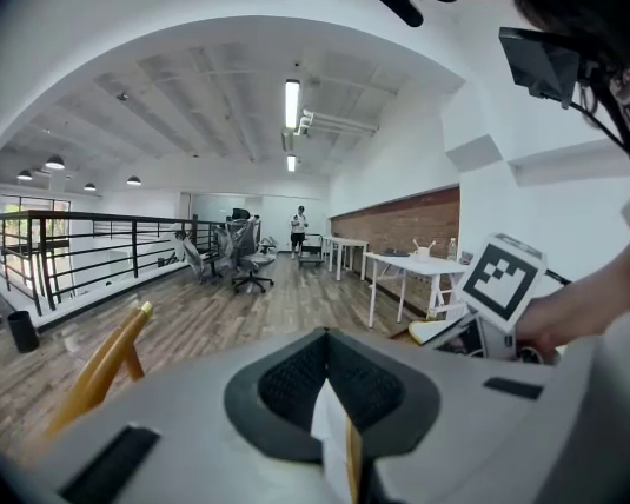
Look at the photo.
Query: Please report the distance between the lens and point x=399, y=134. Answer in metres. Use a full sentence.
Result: Seen from the camera, point x=399, y=134 lies at a depth of 1.96 m.
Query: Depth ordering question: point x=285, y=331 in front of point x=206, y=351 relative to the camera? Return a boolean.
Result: false
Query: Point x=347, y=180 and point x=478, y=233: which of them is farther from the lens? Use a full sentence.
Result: Between point x=347, y=180 and point x=478, y=233, the more distant from the lens is point x=347, y=180.
